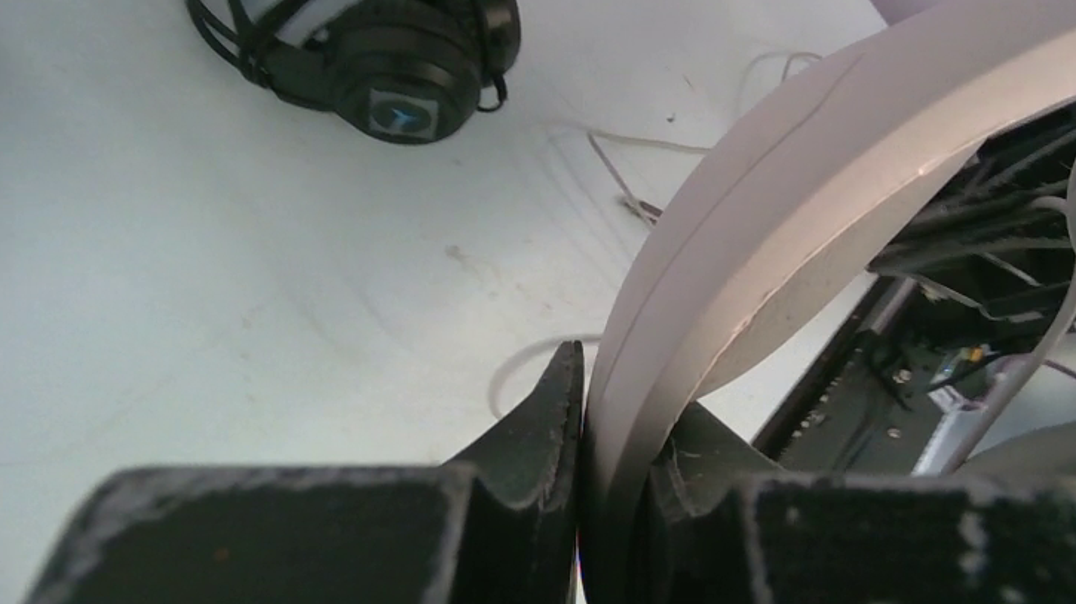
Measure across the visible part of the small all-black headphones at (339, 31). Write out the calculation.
True size ≈ 20.4 cm
Opposite edges: (201, 31), (520, 31)
Size in the image = 520 - 201 = 319 px
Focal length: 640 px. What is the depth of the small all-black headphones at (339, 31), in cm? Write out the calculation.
Depth = focal length · true size / size in the image = 640 · 20.4 / 319 = 40.9 cm
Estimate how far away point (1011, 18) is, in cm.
7.2
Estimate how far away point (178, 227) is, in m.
0.385
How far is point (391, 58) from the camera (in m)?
0.377
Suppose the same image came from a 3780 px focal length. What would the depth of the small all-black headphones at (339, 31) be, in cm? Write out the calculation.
Depth = focal length · true size / size in the image = 3780 · 20.4 / 319 = 241.7 cm
